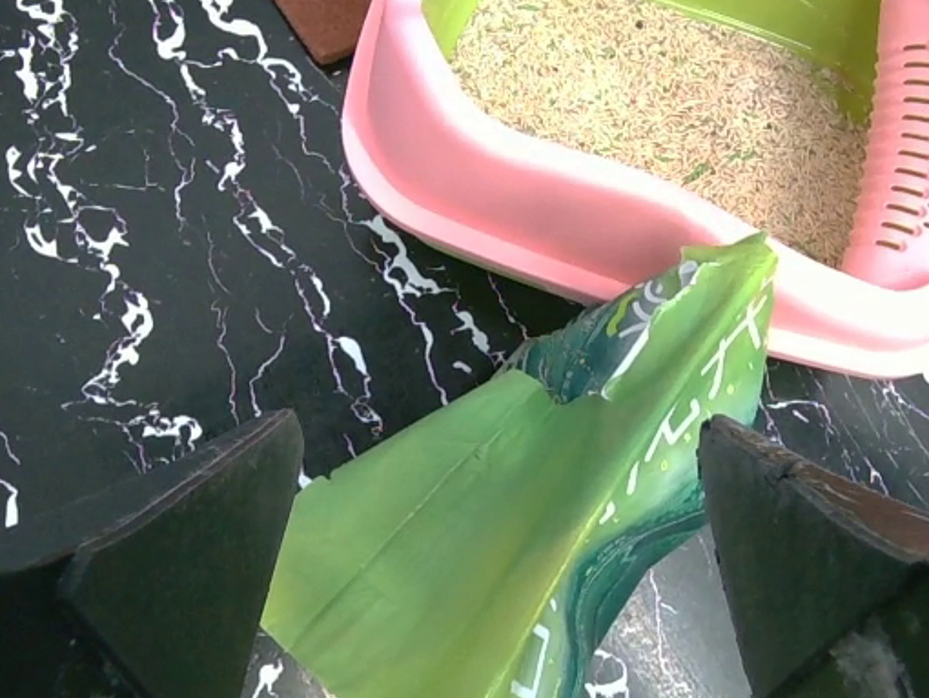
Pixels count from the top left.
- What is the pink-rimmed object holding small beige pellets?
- A litter tray
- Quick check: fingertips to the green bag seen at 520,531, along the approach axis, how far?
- 13 millimeters
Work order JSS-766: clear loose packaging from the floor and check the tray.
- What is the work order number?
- JSS-766
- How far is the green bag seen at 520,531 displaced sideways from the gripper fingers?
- 7 millimeters right
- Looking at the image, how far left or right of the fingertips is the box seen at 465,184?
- 17 millimeters left
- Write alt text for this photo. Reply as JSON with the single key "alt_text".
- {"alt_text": "Green plastic bag between two dark gripper fingers, next to a pink-rimmed tray of beige pellets on a black marbled surface"}
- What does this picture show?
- Two dark gripper fingers reach over a crumpled green plastic bag beside a pink and green tray of pellets, on a black surface with white marble-like veins.
